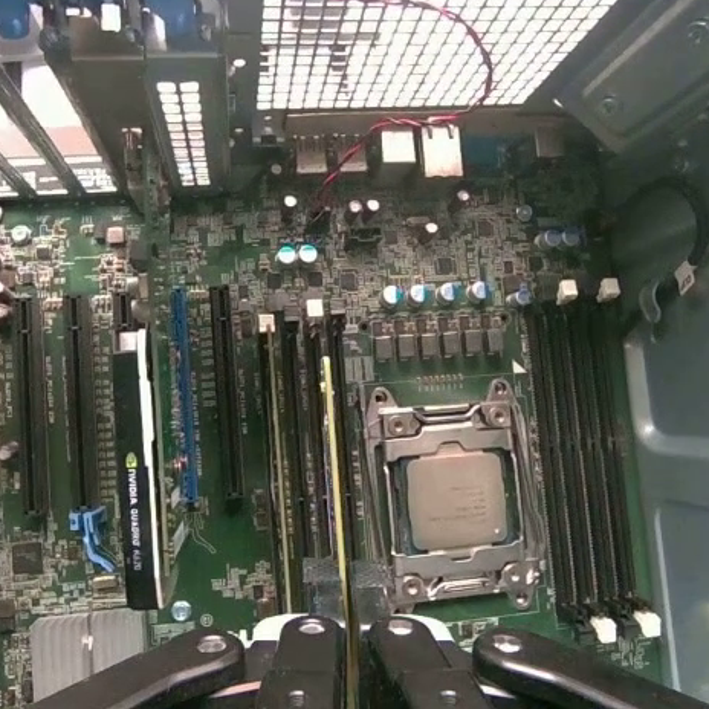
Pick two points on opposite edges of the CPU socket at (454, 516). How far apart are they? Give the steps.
Physical span ≈ 8.4 cm
Edges: (449, 405), (459, 597)
Span in pixels = √((459 − 449)² + (597 − 405)²) = 192 px
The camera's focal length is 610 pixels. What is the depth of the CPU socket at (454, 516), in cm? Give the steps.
Depth = focal length × physical span ÷ span in pixels = 610 × 8.4 ÷ 192 = 26.7 cm
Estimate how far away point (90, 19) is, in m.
0.160
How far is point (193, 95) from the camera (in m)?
0.186
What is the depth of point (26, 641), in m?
0.247
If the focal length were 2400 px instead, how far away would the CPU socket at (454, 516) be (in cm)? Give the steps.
Depth = focal length × physical span ÷ span in pixels = 2400 × 8.4 ÷ 192 = 105.0 cm
